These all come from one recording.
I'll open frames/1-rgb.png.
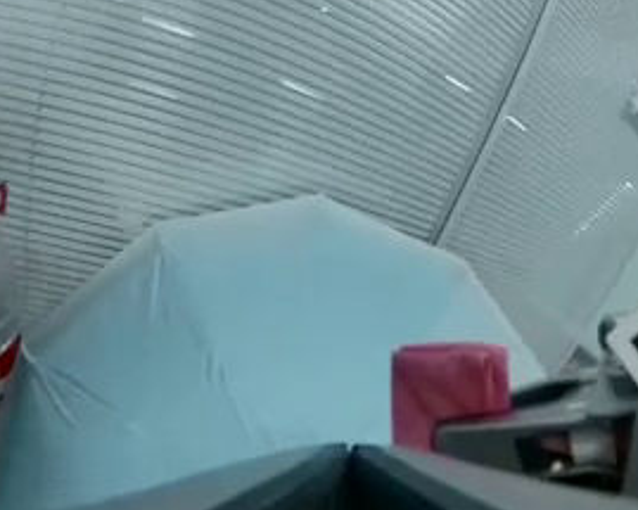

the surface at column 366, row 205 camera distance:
84 centimetres.
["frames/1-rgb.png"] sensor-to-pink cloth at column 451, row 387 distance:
20 centimetres.
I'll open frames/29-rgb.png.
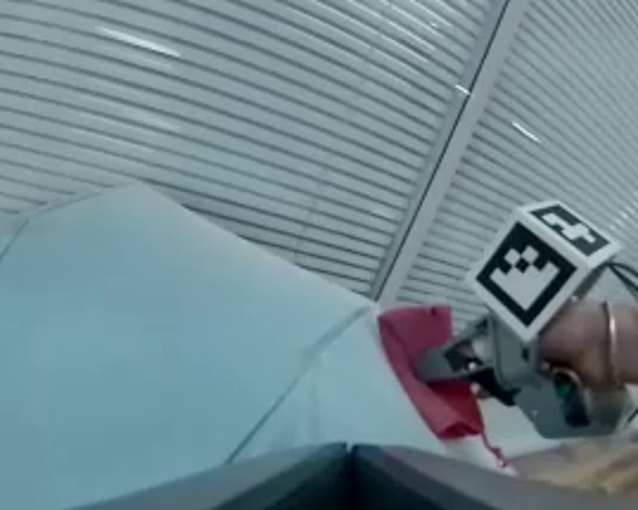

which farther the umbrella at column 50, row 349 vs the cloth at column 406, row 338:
The cloth.
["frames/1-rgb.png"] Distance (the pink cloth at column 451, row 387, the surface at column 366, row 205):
67 centimetres.
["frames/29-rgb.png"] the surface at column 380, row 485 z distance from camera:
8 centimetres.
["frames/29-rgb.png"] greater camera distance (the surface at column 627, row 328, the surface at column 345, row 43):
The surface at column 345, row 43.
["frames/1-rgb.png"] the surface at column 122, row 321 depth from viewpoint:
41 centimetres.
